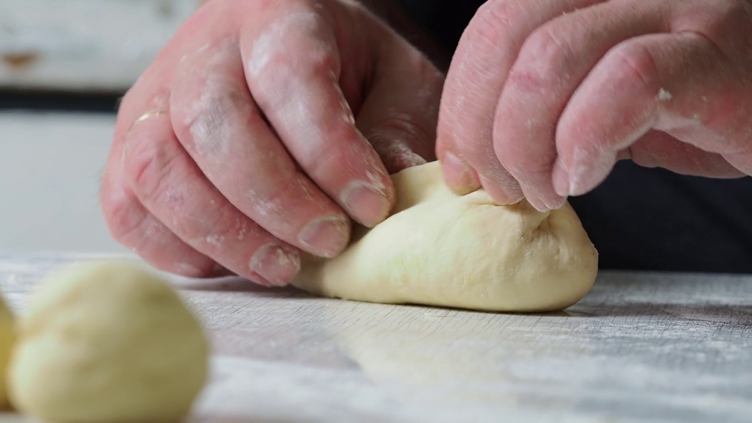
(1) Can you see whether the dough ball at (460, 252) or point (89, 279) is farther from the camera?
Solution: The dough ball at (460, 252)
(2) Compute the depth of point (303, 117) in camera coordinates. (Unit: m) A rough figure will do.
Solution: 0.38 m
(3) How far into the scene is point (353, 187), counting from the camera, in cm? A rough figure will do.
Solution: 38 cm
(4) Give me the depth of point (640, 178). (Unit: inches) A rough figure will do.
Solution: 20 in
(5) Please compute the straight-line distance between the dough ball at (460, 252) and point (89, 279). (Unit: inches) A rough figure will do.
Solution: 5 in
